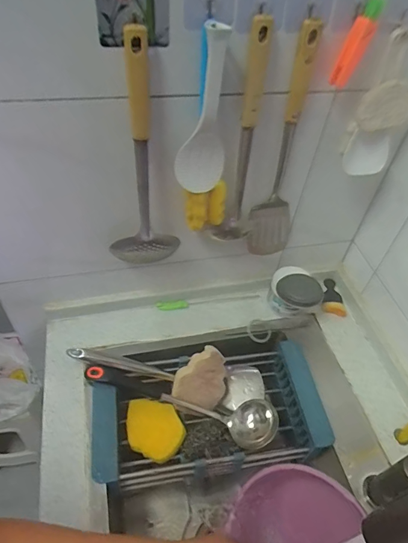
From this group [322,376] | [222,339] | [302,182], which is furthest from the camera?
[322,376]

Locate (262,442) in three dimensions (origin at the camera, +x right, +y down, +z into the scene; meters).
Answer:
(0.096, 0.285, 0.641)

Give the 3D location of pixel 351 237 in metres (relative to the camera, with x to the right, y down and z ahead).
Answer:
(0.295, -0.068, 0.775)

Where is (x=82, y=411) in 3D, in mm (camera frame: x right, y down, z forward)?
(-193, 223, 616)

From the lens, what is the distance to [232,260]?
74.3 centimetres

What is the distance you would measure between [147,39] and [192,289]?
449 millimetres

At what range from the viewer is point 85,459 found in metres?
0.570

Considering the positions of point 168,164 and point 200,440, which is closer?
point 168,164

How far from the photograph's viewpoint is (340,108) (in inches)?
21.41

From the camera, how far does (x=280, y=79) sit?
0.497 metres

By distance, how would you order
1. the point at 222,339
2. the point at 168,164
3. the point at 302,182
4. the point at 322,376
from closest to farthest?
the point at 168,164 < the point at 302,182 < the point at 222,339 < the point at 322,376

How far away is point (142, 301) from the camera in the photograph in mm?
747

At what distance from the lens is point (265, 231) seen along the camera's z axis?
65.8cm

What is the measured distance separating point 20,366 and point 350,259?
3.192ft

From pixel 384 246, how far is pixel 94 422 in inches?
22.74

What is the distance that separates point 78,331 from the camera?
0.702 meters

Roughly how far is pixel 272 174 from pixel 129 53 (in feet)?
0.881

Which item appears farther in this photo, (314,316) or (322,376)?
(322,376)

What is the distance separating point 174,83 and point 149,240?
0.216m

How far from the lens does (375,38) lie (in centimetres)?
47.7

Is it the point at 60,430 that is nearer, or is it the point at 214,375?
the point at 60,430

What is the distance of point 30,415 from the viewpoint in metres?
1.089

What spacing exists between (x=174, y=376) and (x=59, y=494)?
9.70 inches
